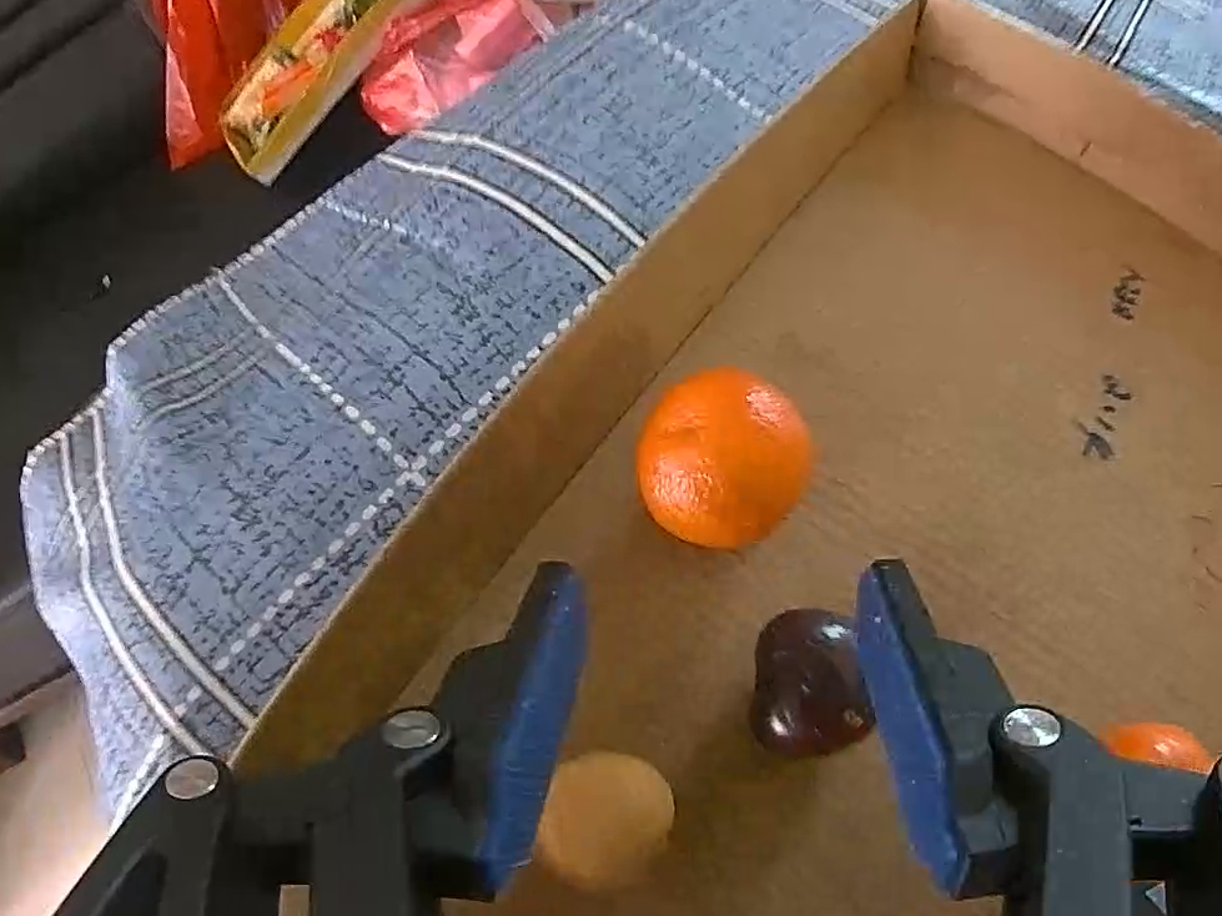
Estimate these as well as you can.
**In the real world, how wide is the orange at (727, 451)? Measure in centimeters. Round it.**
3

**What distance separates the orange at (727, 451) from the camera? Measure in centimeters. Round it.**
15

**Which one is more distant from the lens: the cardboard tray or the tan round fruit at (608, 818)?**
cardboard tray

